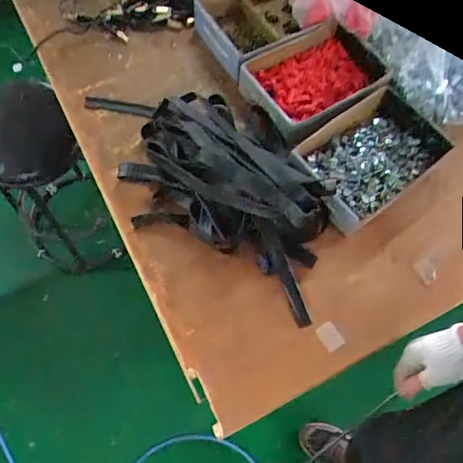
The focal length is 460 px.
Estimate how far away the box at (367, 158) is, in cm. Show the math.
Edge pixels: (331, 222), (444, 134)
Real span ≈ 24.2 cm
Span in pixels = √((444 - 331)² + (222 - 134)²) = 143 px
Depth = focal length × real span / span in pixels = 460 × 24.2 / 143 = 77.8 cm
